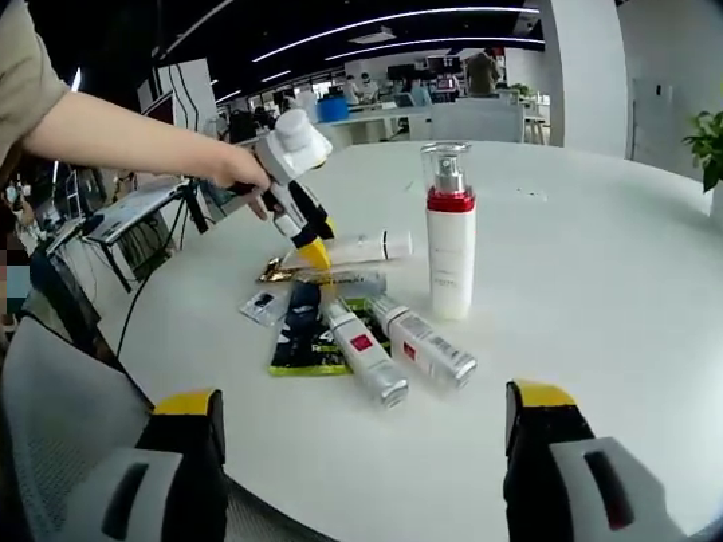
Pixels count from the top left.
I'd like the distance from the camera to the point at 570,144. No need to be exact.
72 inches.
Out of the point at 224,203 and the point at 435,361, which is closer in?
The point at 435,361.
Camera-to-point at 228,360 range? No need to be exact.
11 inches.
